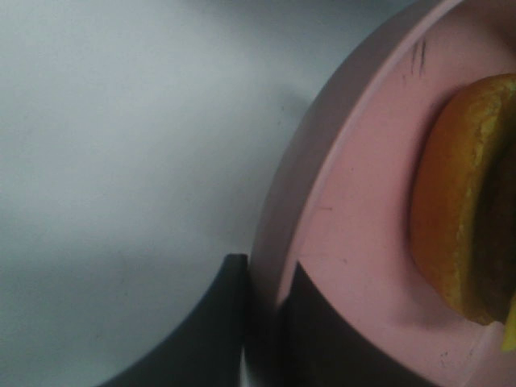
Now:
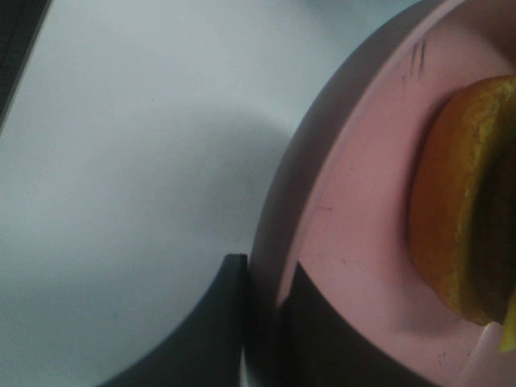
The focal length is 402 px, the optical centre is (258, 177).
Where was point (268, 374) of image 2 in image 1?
on the gripper
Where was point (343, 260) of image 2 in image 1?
moved
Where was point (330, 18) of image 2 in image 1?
[275, 53]
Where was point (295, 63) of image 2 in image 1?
[214, 108]
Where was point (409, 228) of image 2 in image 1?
moved
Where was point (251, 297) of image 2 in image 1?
on the gripper
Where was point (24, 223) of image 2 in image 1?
out of view
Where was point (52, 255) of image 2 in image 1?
out of view
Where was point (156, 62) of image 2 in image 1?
out of view
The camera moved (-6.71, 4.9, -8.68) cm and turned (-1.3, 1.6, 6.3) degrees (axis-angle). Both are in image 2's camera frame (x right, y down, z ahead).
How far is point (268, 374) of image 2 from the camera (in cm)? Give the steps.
In image 1: it moves with the camera, so can't triangulate
Depth ≈ 9.2 cm
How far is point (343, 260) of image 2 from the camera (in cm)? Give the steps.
In image 1: it moved, so can't triangulate
Depth ≈ 14.5 cm
